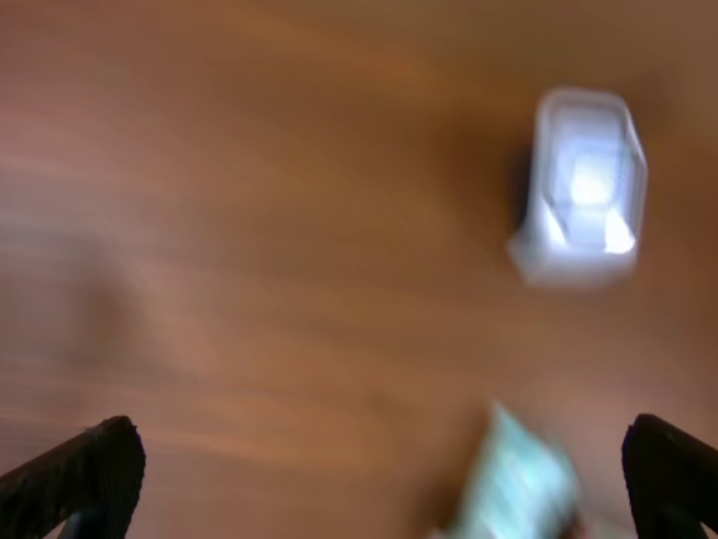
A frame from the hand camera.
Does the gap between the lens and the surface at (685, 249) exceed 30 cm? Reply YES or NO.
YES

